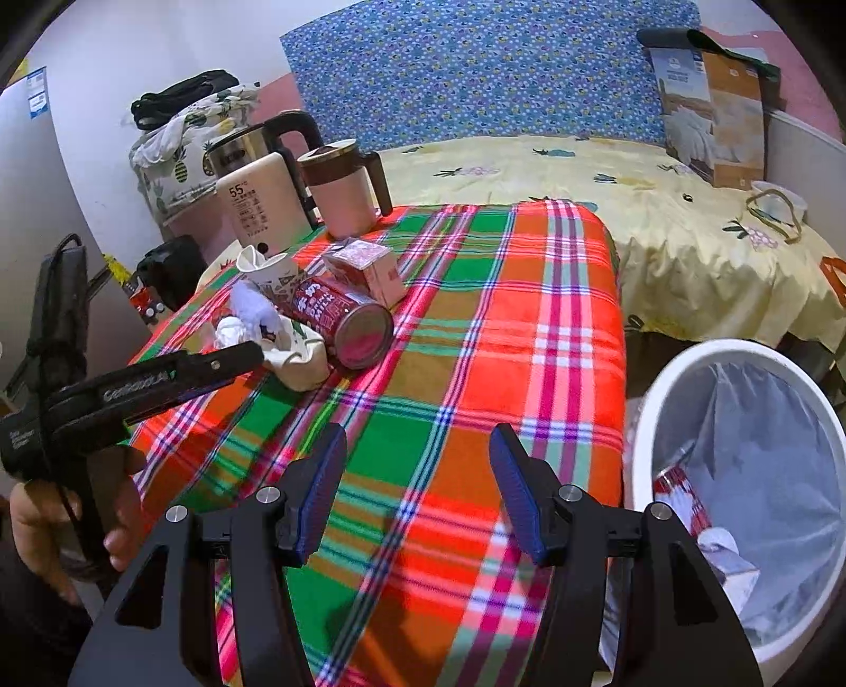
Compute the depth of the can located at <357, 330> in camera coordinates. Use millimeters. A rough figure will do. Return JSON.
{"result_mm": 225}
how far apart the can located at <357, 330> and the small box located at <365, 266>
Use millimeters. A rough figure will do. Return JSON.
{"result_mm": 65}
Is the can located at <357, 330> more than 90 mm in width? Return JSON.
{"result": false}
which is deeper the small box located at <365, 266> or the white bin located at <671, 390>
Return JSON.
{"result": "small box"}
